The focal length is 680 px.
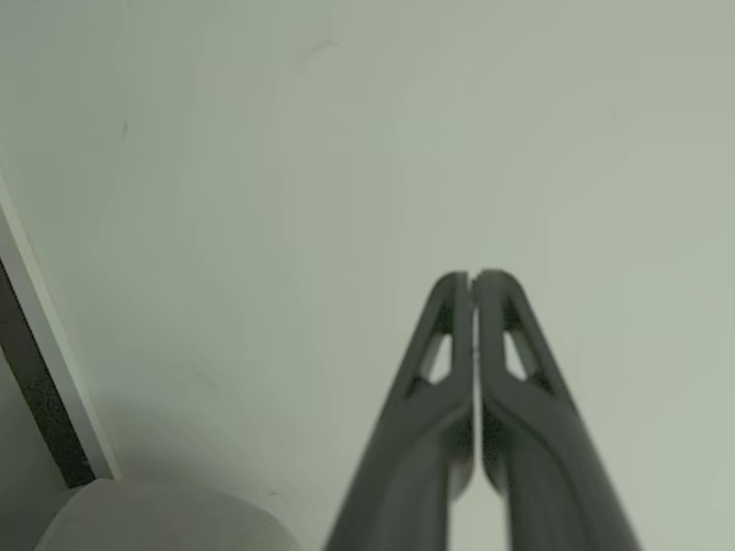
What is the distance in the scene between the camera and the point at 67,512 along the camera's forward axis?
28.36 inches

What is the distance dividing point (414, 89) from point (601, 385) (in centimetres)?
38.2

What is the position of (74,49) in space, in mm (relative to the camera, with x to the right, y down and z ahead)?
(-239, -187, 582)

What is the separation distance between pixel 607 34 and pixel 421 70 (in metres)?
0.151

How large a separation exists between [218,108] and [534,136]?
271mm

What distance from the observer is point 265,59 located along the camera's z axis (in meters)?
0.561

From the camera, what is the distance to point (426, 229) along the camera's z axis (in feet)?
2.082

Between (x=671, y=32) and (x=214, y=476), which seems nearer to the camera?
(x=671, y=32)

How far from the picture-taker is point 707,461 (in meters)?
0.754

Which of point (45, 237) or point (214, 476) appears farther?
point (214, 476)

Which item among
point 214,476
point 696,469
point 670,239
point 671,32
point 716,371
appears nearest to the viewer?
point 671,32

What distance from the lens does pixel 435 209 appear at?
62.1cm

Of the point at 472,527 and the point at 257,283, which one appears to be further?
the point at 472,527

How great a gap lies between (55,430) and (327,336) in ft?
1.224

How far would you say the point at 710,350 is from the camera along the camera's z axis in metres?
0.667

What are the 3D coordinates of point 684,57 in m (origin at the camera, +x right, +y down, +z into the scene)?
(0.252, -0.174, 0.506)

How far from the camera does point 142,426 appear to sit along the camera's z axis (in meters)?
0.848

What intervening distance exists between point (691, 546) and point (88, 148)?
837 millimetres

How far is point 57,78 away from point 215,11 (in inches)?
6.19

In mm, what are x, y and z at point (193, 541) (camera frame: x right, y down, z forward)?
(-162, 252, 681)

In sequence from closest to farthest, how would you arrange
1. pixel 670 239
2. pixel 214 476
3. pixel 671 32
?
pixel 671 32, pixel 670 239, pixel 214 476

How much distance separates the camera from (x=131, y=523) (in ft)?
2.295

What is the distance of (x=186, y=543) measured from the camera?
681 millimetres
